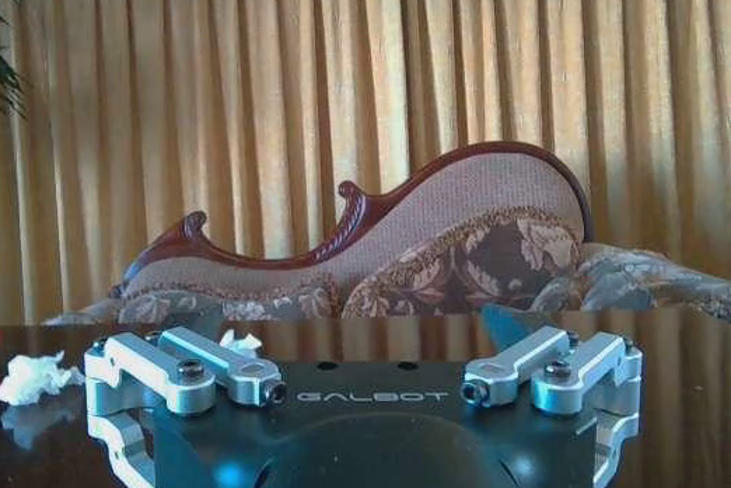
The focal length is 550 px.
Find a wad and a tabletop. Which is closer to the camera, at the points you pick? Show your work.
Wad: pixel (37, 375), depth: about 52.2 cm
Tabletop: pixel (698, 410), depth: about 43.1 cm
Compare the depths: 43.1 < 52.2
Closer: tabletop
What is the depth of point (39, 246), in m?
2.630
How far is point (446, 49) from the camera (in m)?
2.428
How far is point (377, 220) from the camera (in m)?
1.935
